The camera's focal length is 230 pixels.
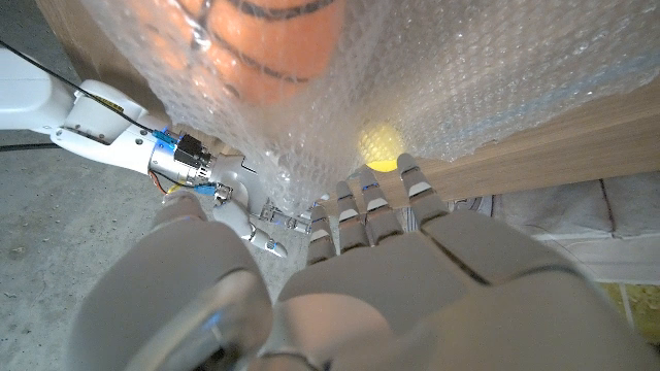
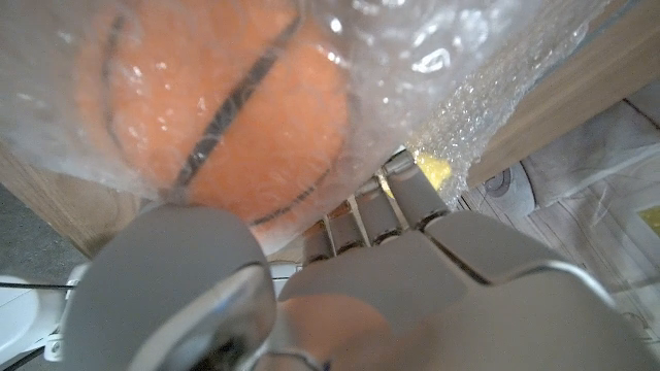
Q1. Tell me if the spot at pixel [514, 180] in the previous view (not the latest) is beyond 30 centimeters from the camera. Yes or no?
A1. Yes.

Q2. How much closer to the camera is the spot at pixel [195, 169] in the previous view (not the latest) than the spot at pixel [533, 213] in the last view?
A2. 14.1 centimeters.

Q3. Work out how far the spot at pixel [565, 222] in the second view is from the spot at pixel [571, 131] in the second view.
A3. Around 15.2 centimeters.

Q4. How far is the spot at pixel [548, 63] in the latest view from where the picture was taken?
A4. Around 21.7 centimeters.

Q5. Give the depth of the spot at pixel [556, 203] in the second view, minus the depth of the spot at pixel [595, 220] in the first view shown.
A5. 7.1 centimeters.

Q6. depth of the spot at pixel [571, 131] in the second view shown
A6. Around 41.3 centimeters.

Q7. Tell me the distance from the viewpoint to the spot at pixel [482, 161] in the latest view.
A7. Around 39.2 centimeters.

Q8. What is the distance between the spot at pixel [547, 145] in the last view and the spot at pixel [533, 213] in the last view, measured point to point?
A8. Around 12.6 centimeters.

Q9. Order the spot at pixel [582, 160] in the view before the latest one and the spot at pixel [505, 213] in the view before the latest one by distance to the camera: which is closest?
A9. The spot at pixel [582, 160] in the view before the latest one.

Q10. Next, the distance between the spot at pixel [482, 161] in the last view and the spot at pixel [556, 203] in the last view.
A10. Around 19.1 centimeters.

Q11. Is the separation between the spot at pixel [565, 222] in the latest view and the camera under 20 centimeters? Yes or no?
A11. No.

